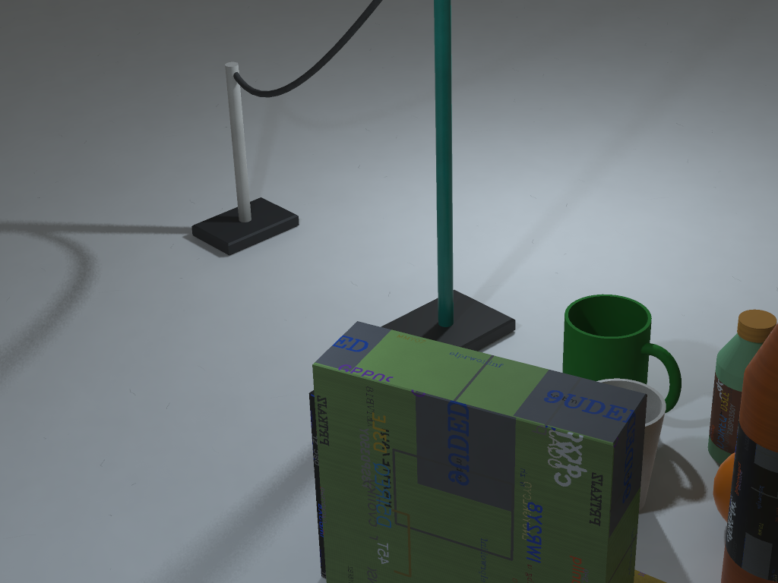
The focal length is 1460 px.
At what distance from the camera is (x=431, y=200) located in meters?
1.663

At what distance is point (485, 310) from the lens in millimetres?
1418

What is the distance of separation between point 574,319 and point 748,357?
164 millimetres

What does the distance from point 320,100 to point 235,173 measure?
386 millimetres

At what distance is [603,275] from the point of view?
1501 mm

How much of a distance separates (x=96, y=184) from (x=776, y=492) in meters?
0.985

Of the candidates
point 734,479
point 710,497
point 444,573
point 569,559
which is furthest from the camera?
point 710,497

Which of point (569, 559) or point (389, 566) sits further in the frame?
point (389, 566)

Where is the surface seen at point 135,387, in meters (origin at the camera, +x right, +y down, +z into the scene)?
(-0.233, 0.088, 1.346)

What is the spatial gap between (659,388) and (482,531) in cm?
49.9

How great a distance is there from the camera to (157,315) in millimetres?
1458

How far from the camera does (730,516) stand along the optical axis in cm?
105.0

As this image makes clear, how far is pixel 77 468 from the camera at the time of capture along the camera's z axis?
124.1cm

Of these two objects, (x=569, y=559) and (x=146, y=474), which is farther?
(x=146, y=474)

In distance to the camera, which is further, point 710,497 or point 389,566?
point 710,497

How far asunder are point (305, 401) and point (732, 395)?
14.93 inches

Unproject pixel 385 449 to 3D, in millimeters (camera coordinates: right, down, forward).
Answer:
(-2, 94, 869)

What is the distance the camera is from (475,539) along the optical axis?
86.8 centimetres

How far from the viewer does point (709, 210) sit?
1620 mm

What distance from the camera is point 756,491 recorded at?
1.009m

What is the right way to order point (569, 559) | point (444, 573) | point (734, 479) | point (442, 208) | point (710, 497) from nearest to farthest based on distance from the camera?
1. point (569, 559)
2. point (444, 573)
3. point (734, 479)
4. point (710, 497)
5. point (442, 208)

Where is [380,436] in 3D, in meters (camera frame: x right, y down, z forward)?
(-0.005, 0.086, 0.866)

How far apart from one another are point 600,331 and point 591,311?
0.023 m
